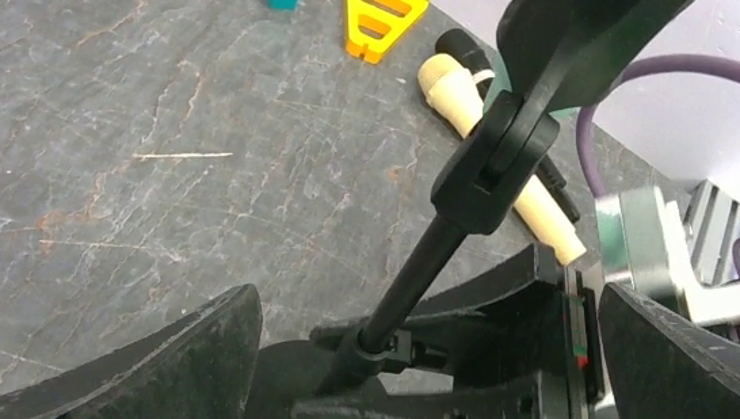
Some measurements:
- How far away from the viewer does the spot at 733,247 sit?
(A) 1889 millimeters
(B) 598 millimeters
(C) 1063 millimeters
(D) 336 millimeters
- B
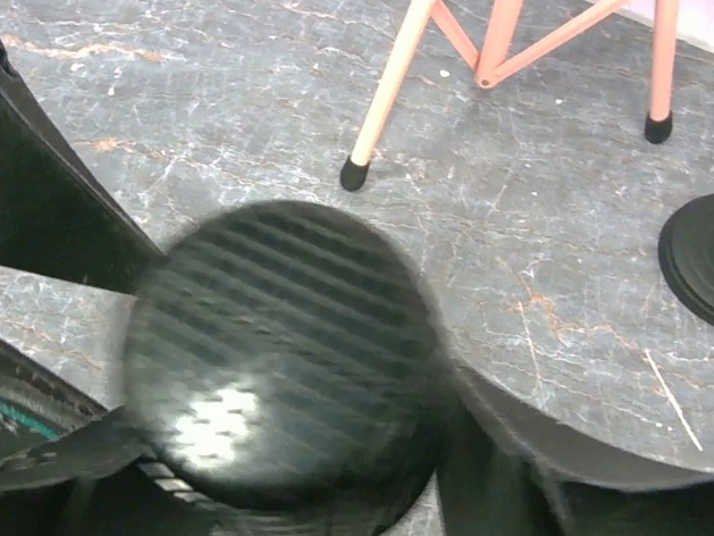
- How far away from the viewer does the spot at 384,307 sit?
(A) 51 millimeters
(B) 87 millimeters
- B
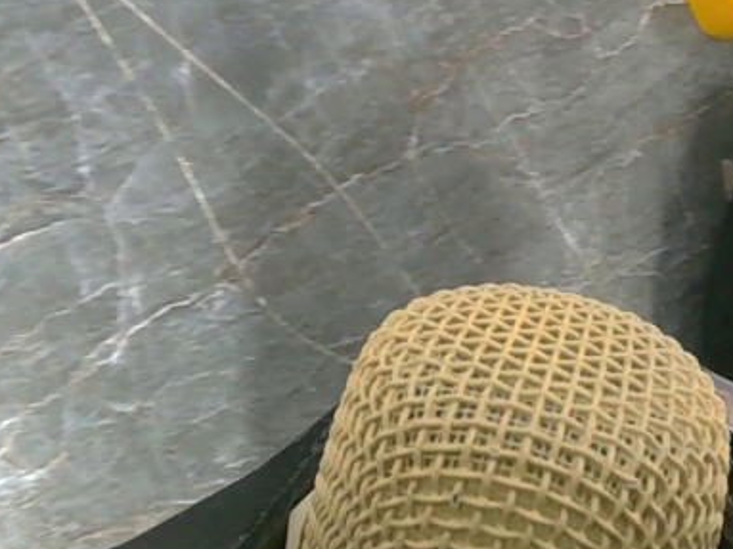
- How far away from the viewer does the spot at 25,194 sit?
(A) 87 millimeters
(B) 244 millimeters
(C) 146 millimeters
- C
